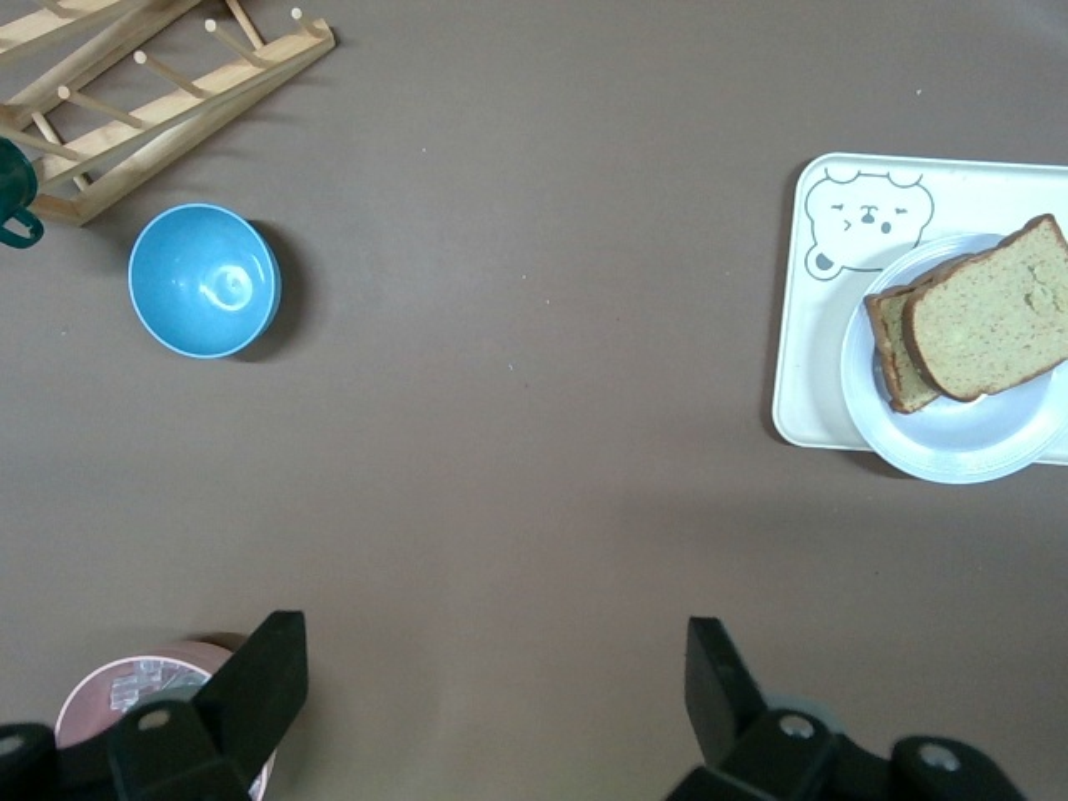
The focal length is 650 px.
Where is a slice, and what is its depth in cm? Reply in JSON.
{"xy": [998, 311], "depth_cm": 51.5}
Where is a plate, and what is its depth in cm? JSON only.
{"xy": [960, 438], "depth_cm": 60.0}
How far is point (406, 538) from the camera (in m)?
0.641
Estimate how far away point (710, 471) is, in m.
0.620
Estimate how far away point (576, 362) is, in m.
0.614
